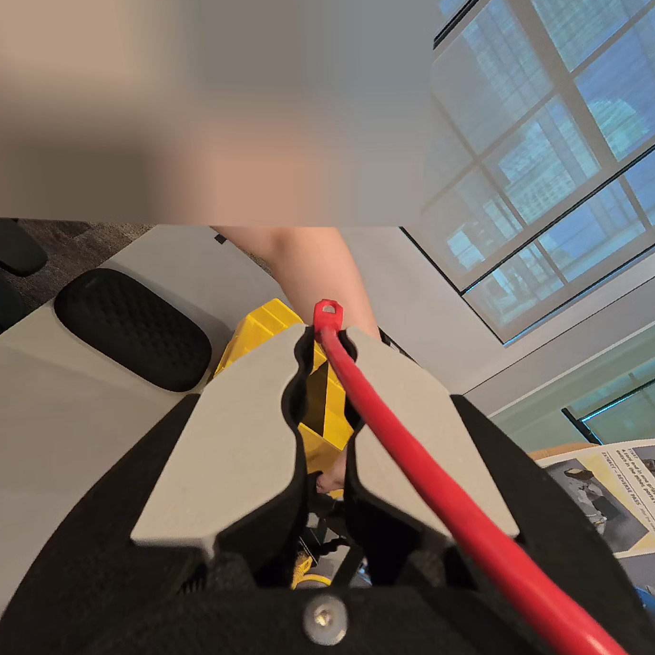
Q1. What is the distance between the camera and point (157,366)?
a. 45.8 centimetres
b. 91.8 centimetres
c. 184.2 centimetres
d. 22.8 centimetres
A1. a.

Q2. Along the viewing direction, how far away is point (538,90)?
a. 264.9 centimetres
b. 392.2 centimetres
A2. a.

Q3. Less than 3.5 centimetres between the lens and point (298,529)?
a. No
b. Yes
A3. a.

Q4. What distance is point (566,645) from the camera at?
a. 4.3 centimetres
b. 2.5 centimetres
c. 7.4 centimetres
A4. a.

Q5. Could you estimate how far point (522,122) is from the camera?
a. 533.1 centimetres
b. 274.2 centimetres
A5. b.

Q6. So is point (164,382) further from the camera than 20 centimetres, would you say?
a. No
b. Yes
A6. b.

Q7. Say whether point (59,503) is located less than 60 centimetres from the camera that shot this.
a. No
b. Yes
A7. b.

